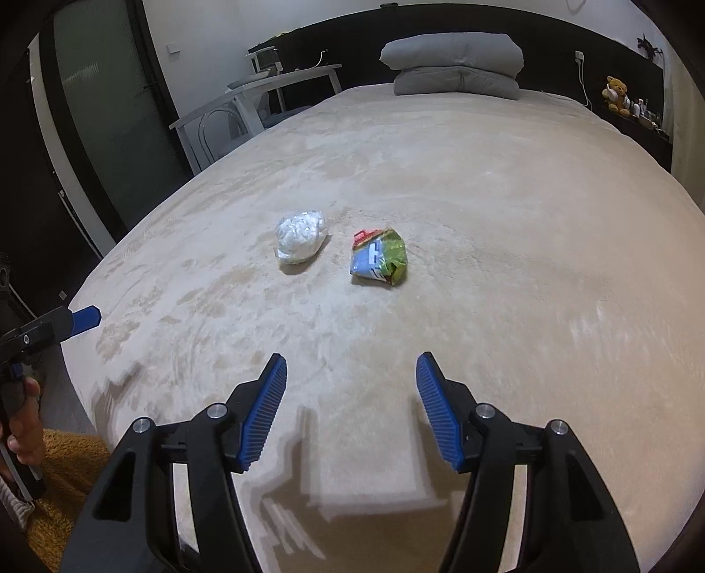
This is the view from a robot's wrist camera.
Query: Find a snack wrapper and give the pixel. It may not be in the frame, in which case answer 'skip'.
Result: (379, 258)
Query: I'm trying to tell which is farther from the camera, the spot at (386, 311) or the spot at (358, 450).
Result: That's the spot at (386, 311).
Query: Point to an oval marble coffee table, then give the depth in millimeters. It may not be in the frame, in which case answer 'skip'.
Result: skip
